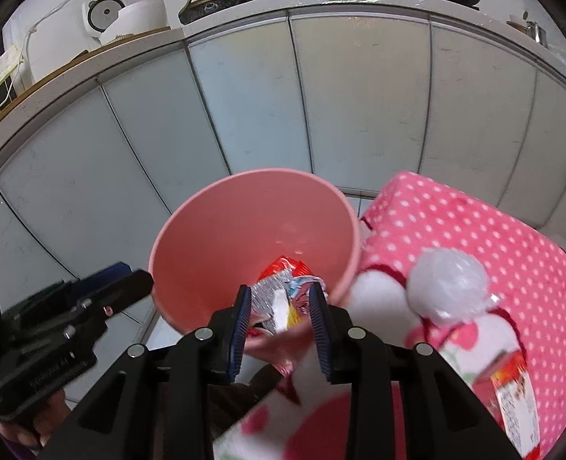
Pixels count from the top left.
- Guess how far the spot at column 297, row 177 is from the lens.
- About 280 millimetres.
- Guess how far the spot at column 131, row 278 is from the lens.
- About 120 millimetres.
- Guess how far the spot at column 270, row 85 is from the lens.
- About 637 millimetres.
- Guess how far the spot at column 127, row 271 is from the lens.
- About 151 millimetres.
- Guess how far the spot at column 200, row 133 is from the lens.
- About 770 millimetres.
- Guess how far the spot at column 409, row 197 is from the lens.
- About 214 millimetres.
